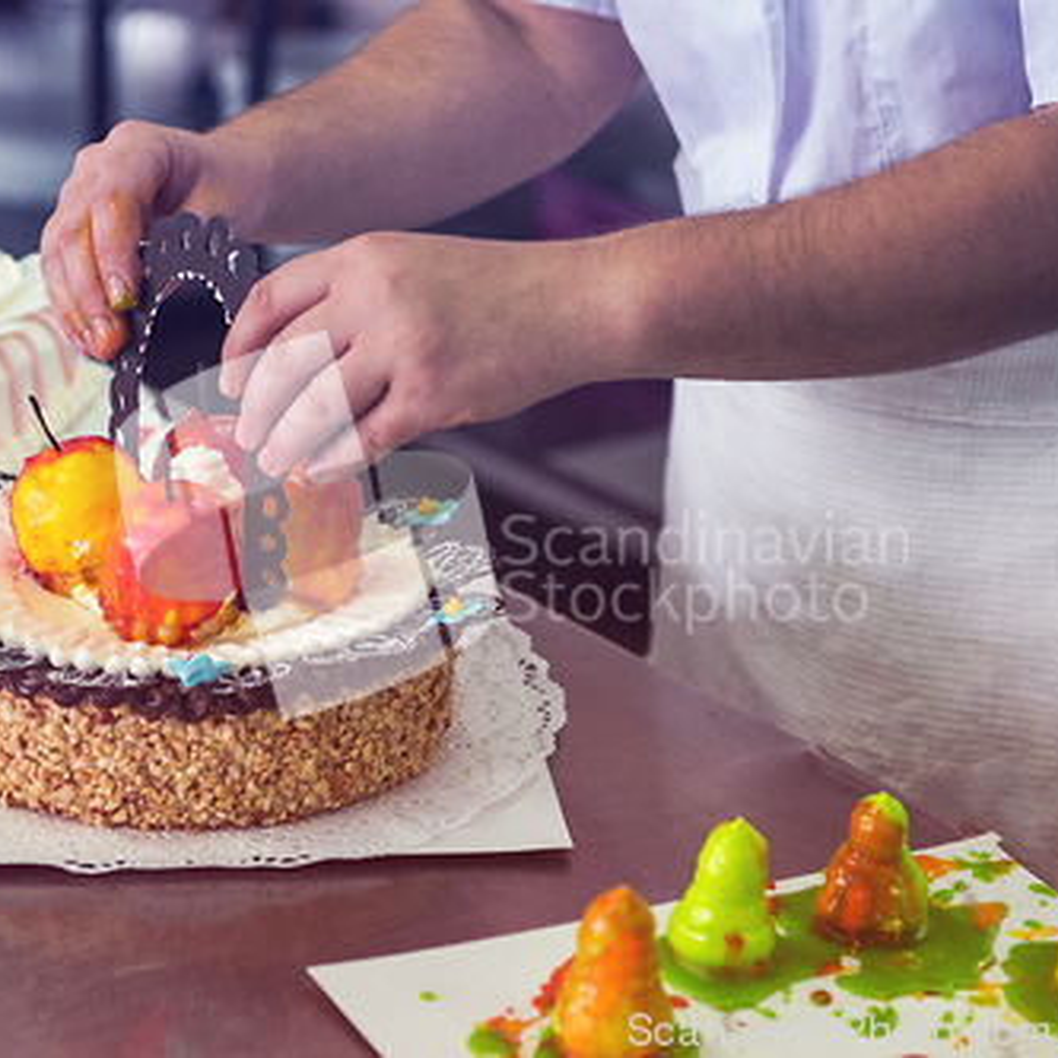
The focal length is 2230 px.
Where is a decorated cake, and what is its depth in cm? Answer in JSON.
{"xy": [169, 637], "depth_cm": 95.8}
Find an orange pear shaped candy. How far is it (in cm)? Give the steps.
Pixel: (614, 983)
Opposite edges: (608, 1056), (621, 888)
Apparent size = √((621 − 608)² + (1056 − 888)²) = 169 px
Physical size ≈ 6.2 cm
Distance = focal length × physical size ÷ apparent size = 2230 × 6.2 ÷ 169 = 81.8 cm
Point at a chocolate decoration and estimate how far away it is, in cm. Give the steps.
Pixel: (230, 290)
Opposite edges: (166, 217), (262, 608)
Apparent size = √((262 − 166)² + (608 − 217)²) = 403 px
Physical size ≈ 17.6 cm
Distance = focal length × physical size ÷ apparent size = 2230 × 17.6 ÷ 403 = 97.4 cm
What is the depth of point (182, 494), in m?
0.956
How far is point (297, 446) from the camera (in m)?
0.941
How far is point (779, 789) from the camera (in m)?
1.004
